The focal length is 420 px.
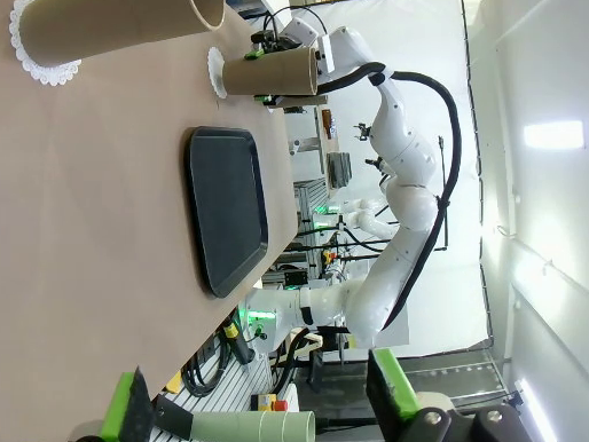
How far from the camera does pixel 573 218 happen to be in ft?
8.536

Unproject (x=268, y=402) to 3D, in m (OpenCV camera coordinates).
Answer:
(-0.069, 0.535, 1.144)

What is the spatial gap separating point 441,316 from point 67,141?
433.1 centimetres

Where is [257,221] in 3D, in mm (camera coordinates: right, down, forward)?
(-81, 1, 910)

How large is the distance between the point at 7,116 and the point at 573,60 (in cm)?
313.4

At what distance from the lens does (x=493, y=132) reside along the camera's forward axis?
3.829 m

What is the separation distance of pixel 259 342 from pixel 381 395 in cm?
110.0

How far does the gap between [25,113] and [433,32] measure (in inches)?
152.47

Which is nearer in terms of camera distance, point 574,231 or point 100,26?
point 100,26

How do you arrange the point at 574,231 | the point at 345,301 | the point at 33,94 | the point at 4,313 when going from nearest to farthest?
the point at 4,313
the point at 33,94
the point at 345,301
the point at 574,231

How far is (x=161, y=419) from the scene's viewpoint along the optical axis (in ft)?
2.261

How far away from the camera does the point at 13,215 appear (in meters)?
0.259

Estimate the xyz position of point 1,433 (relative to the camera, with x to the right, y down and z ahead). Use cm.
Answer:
(-20.6, 15.5, 21.7)

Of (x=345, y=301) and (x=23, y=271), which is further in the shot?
(x=345, y=301)

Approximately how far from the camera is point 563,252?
2.788 meters

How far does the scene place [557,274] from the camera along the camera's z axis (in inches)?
113.58

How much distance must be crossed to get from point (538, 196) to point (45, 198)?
3726 millimetres

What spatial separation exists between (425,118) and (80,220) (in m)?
3.664

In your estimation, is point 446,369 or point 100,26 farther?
point 446,369

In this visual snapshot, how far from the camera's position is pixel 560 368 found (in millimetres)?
2804

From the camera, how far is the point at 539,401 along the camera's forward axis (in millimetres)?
3180

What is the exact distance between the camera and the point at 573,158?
2.519m

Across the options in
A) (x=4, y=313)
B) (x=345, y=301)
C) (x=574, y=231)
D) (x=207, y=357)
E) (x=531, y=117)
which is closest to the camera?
(x=4, y=313)
